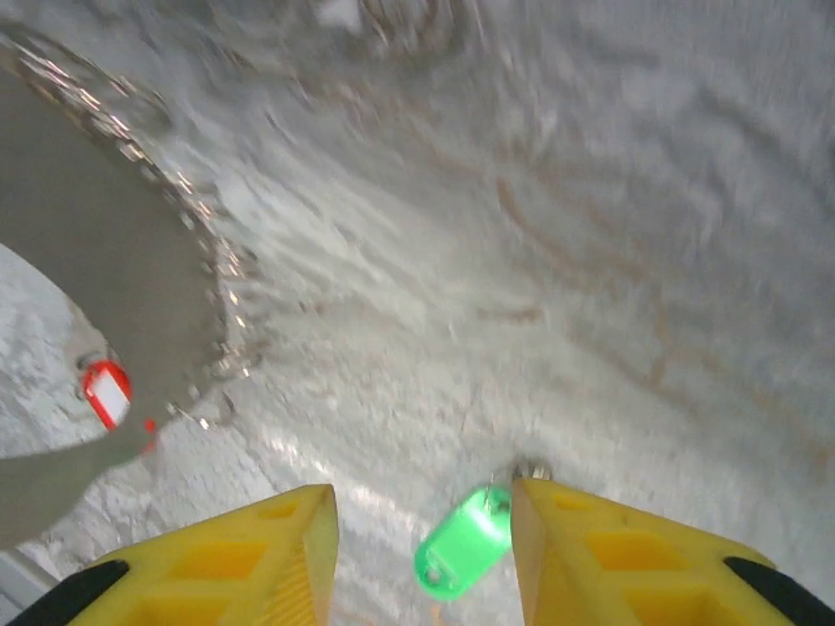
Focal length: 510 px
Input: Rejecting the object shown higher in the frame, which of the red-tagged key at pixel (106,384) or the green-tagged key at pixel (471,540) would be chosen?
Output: the green-tagged key
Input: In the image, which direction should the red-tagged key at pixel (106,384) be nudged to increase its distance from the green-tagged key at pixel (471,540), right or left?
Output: left
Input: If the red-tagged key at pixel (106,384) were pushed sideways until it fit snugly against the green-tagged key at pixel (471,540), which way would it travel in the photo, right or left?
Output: right
